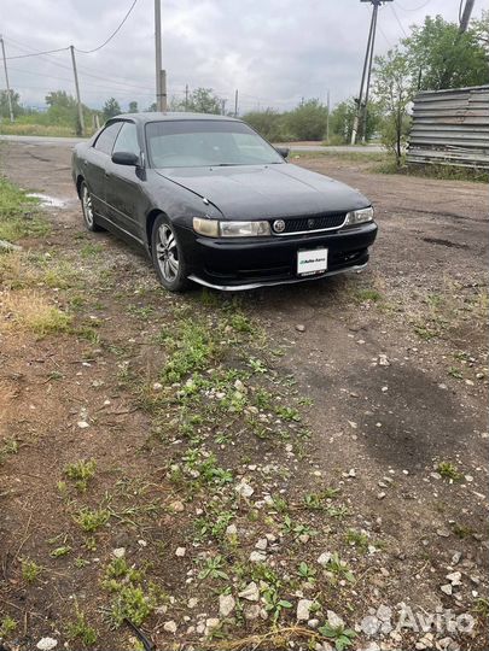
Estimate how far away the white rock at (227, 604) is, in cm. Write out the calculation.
Edges: (227, 594), (227, 616)
True size ≈ 7.8 cm
Size in pixels = 616 − 594 = 22 px
Focal length ≈ 510 px
Depth = focal length × true size / size in pixels = 510 × 7.8 / 22 = 180.8 cm
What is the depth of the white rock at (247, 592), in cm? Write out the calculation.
Edges: (238, 593), (259, 593)
True size ≈ 7.7 cm
Size in pixels = 259 − 238 = 21 px
Depth = focal length × true size / size in pixels = 510 × 7.7 / 21 = 187.0 cm
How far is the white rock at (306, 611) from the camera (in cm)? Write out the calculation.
Edges: (306, 599), (300, 621)
True size ≈ 8.2 cm
Size in pixels = √((306 − 300)² + (621 − 599)²) = 23 px
Depth = focal length × true size / size in pixels = 510 × 8.2 / 23 = 181.8 cm
